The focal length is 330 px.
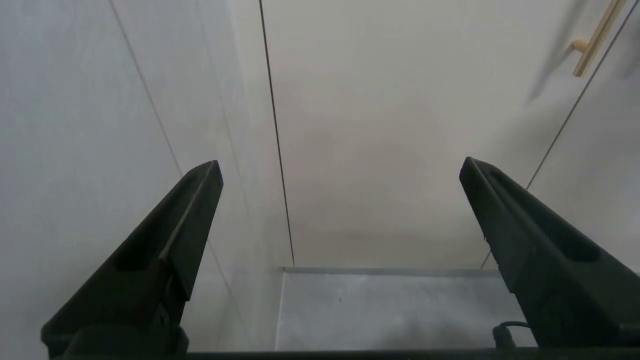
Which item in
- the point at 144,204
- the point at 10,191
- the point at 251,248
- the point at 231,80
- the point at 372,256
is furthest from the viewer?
the point at 372,256

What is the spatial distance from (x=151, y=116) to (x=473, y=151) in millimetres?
428

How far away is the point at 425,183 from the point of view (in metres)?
0.51

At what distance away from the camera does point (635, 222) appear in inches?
22.85

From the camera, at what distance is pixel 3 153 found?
102 mm

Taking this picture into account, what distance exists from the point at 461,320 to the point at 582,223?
0.30 metres

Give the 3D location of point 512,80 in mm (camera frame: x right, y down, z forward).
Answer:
(232, -125, 389)

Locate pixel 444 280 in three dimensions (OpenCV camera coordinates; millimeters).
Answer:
(291, 223, 758)

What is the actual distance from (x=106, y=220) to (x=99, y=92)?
0.190 feet

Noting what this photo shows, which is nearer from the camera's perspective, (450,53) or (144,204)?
(144,204)

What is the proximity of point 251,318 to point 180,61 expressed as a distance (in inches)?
14.38

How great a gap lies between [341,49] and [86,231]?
302 millimetres

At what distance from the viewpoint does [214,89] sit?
27.8 centimetres

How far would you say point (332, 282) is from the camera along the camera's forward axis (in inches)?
30.04

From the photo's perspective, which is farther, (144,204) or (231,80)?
(231,80)

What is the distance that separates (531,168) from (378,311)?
42.3cm

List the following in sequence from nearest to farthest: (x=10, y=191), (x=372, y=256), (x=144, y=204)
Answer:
1. (x=10, y=191)
2. (x=144, y=204)
3. (x=372, y=256)

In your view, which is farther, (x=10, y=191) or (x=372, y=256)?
(x=372, y=256)

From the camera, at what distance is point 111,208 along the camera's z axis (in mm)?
154

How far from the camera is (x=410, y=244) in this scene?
2.083 feet

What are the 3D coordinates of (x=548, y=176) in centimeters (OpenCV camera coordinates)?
(35.6, -1.3, 50.3)

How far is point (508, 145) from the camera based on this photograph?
1.516ft

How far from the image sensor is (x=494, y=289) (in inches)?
29.22
